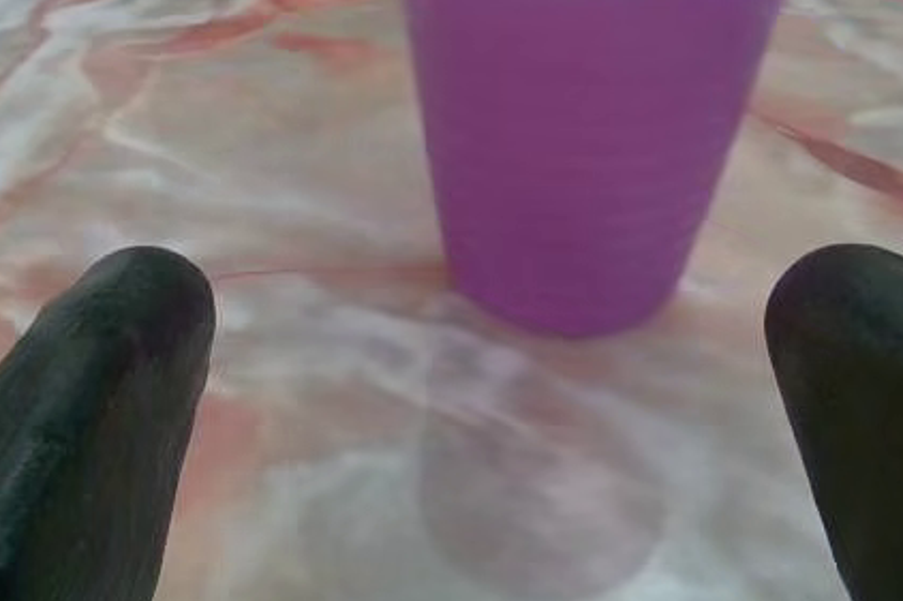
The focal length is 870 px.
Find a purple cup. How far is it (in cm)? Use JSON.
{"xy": [595, 95], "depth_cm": 14.3}
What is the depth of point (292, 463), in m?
0.159
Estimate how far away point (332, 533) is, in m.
0.146
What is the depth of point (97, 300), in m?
0.083
